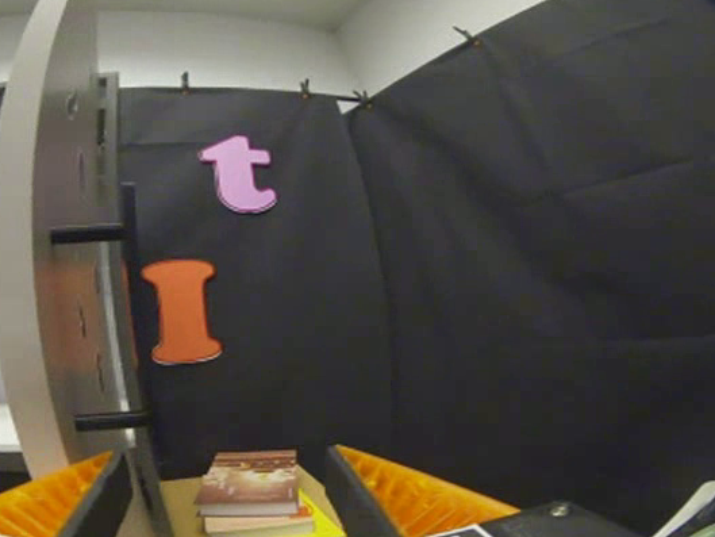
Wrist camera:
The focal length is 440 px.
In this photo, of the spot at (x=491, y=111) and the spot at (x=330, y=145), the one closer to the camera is the spot at (x=491, y=111).
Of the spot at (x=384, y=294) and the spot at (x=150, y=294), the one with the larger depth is the spot at (x=384, y=294).
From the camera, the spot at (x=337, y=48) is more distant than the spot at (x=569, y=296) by 143.7 cm.
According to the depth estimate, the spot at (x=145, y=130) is 97.4 cm from the camera.
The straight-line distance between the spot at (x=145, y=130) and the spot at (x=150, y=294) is 50.0 cm.
